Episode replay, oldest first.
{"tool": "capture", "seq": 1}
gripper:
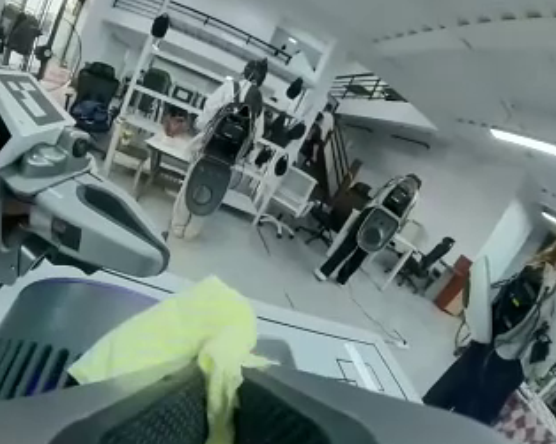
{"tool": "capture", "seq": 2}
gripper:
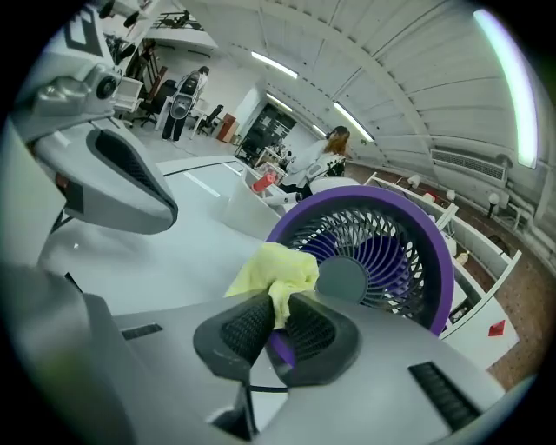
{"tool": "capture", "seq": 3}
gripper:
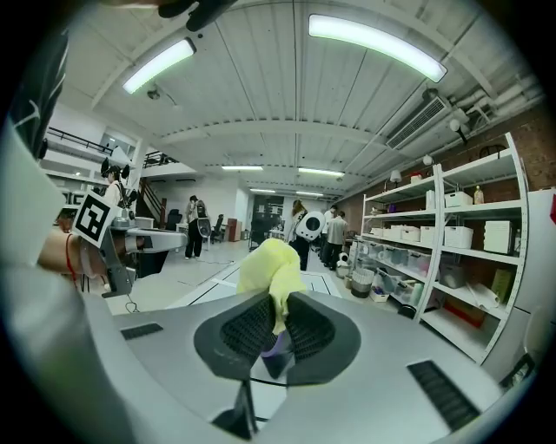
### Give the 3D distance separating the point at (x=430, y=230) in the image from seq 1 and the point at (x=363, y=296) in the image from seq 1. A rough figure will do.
My estimate is 9 feet.

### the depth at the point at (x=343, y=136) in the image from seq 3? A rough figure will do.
6 feet, roughly.

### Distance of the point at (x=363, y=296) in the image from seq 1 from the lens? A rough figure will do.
The camera is 11 feet from the point at (x=363, y=296) in the image from seq 1.

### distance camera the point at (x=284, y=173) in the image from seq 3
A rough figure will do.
It's 15 feet away.

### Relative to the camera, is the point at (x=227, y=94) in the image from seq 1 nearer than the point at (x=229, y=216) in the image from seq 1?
yes

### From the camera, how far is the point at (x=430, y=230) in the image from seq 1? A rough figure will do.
The depth is 17 feet.

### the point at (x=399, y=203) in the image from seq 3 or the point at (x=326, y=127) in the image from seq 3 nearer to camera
That's the point at (x=326, y=127) in the image from seq 3.

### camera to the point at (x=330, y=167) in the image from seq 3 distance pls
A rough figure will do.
Depth: 12 feet.

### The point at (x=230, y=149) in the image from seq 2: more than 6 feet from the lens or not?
yes

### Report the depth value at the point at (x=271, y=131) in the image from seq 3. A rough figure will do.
About 7 feet.

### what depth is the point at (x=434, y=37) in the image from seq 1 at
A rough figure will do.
Maybe 8 feet.

